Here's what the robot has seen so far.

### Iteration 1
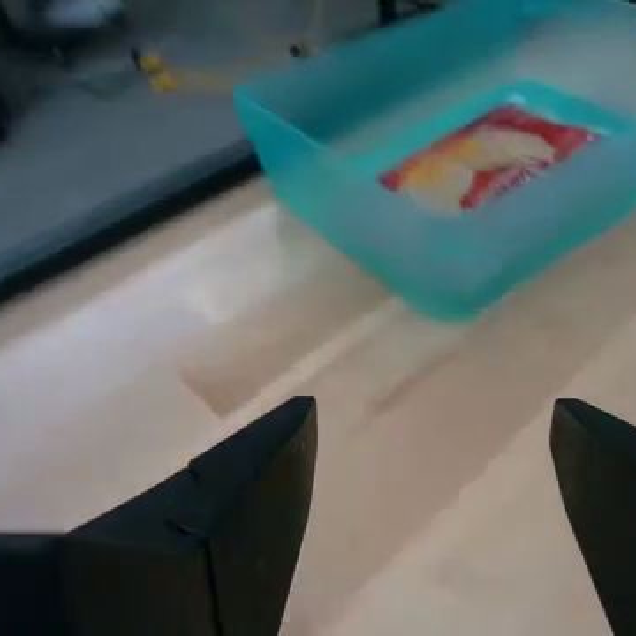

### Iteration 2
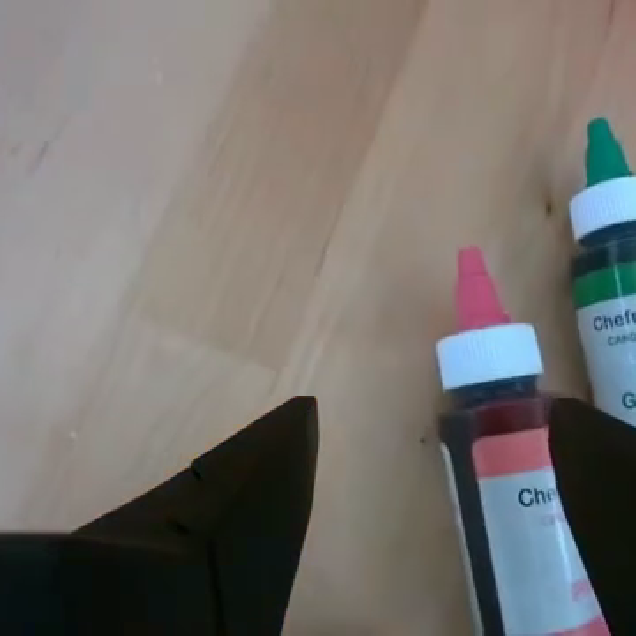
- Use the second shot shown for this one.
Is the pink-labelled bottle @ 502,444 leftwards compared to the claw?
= no
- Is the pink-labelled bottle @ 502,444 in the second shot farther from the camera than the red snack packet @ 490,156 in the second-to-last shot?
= no
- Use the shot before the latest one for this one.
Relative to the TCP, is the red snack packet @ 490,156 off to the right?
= yes
